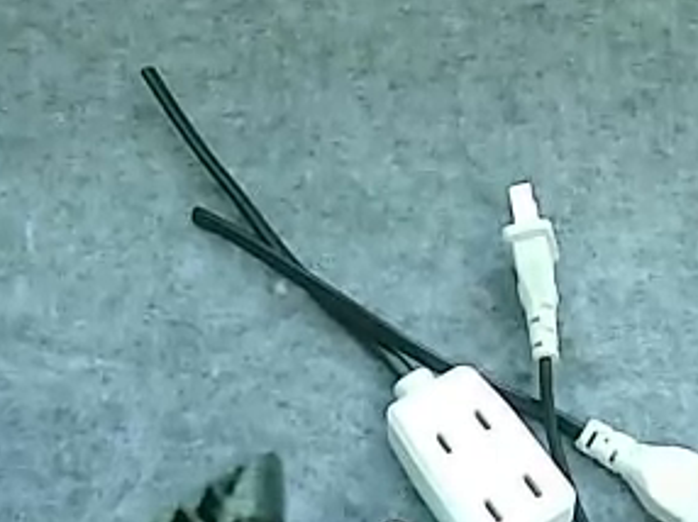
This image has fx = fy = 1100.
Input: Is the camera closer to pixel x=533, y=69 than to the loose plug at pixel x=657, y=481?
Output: no
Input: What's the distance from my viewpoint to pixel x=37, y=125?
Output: It's roughly 332 mm from the lens.
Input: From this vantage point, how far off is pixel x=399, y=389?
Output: It's about 287 mm away.
